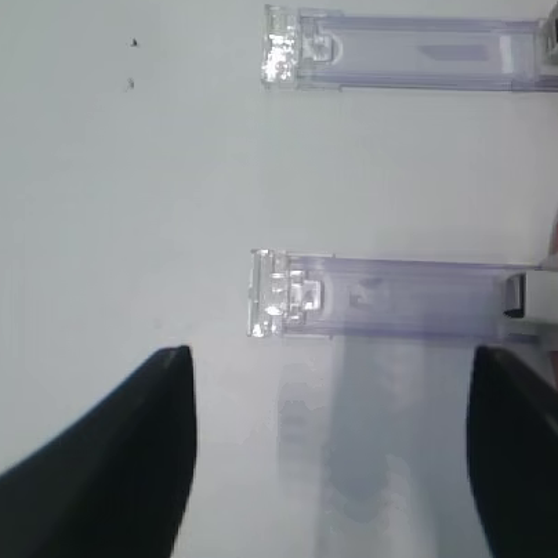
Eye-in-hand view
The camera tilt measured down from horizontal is 83°.
